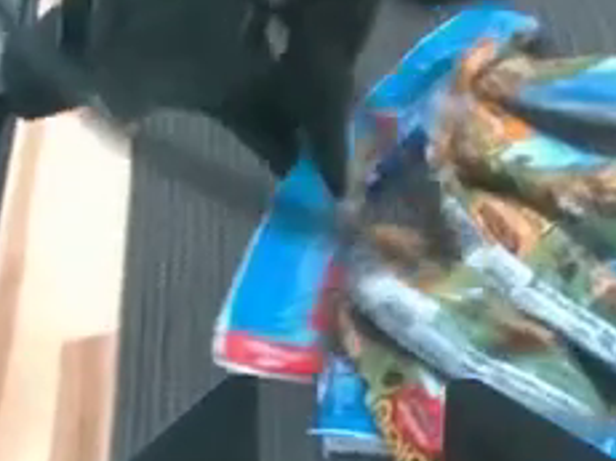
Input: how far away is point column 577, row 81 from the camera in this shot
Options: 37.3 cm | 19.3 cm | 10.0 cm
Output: 37.3 cm
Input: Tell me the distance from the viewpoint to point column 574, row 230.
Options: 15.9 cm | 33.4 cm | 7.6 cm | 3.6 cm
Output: 33.4 cm
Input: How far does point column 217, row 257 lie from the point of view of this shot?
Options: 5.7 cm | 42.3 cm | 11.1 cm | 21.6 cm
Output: 42.3 cm
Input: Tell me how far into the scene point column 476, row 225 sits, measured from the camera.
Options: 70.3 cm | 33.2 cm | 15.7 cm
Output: 33.2 cm
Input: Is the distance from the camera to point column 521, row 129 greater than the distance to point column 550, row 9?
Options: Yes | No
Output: No
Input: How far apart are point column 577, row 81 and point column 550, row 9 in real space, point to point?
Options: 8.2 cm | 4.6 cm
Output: 8.2 cm
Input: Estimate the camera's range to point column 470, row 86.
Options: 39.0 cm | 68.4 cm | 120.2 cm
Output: 39.0 cm
